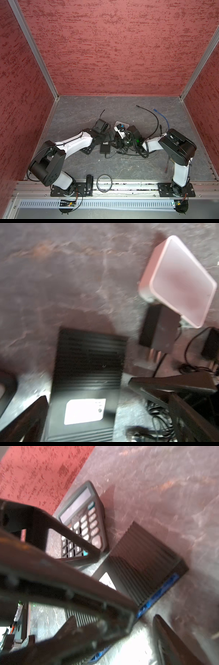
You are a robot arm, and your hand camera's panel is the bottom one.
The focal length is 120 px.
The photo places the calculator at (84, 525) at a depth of 220 mm.
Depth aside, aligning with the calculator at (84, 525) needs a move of 49 mm to the left and 28 mm up.
